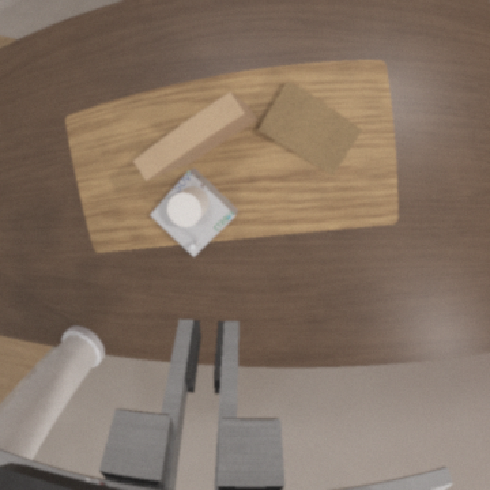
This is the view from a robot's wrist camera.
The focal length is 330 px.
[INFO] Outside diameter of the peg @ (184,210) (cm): 4.2
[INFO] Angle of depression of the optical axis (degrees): 69
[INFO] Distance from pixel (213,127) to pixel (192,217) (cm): 14.0
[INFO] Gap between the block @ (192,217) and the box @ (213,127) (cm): 0.8
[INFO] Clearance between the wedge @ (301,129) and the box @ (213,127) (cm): 0.8
